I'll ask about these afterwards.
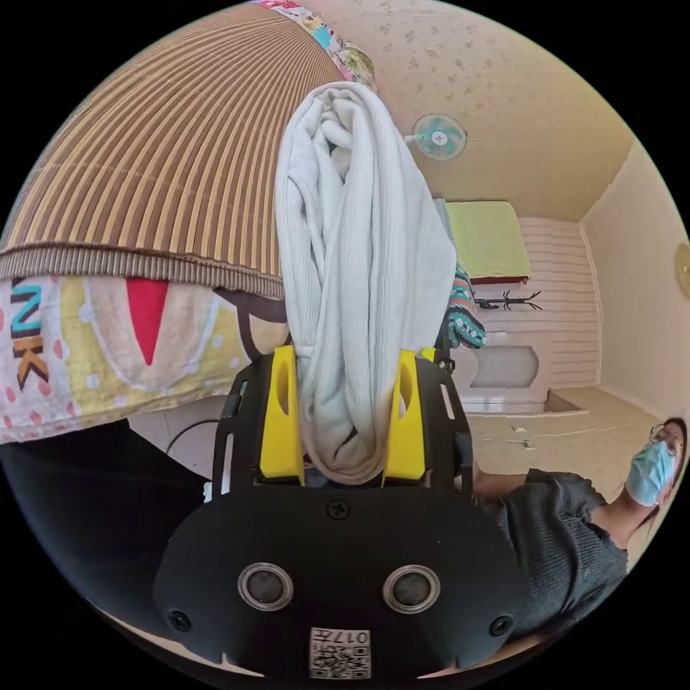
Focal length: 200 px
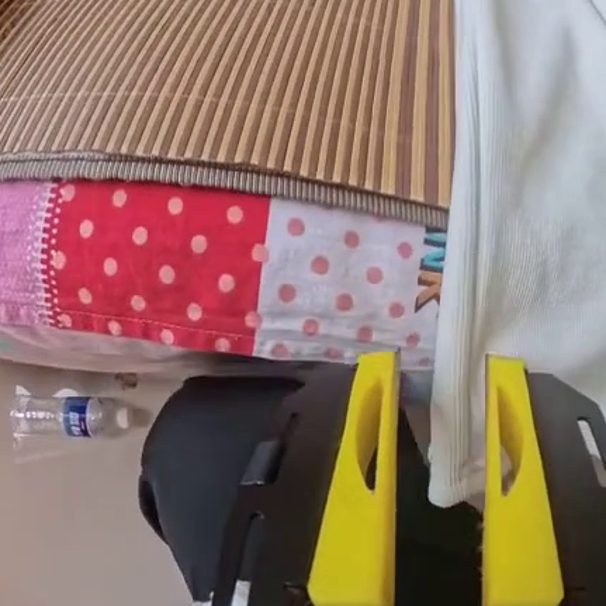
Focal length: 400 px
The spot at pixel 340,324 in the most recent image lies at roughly twenty-one centimetres from the camera.
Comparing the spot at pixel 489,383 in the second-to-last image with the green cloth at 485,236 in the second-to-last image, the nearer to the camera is the green cloth at 485,236 in the second-to-last image.
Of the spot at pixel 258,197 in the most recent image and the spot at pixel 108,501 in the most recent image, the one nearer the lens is the spot at pixel 258,197 in the most recent image.
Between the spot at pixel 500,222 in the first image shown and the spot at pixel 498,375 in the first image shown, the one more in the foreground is the spot at pixel 500,222 in the first image shown.
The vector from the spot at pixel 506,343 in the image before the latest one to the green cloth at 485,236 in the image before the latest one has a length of one hundred twenty-three centimetres.
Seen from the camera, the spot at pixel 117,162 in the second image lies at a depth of twenty centimetres.
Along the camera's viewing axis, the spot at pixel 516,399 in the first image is one hundred ninety-one centimetres out.
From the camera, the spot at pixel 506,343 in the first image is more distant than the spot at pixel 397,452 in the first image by one hundred eighty-nine centimetres.
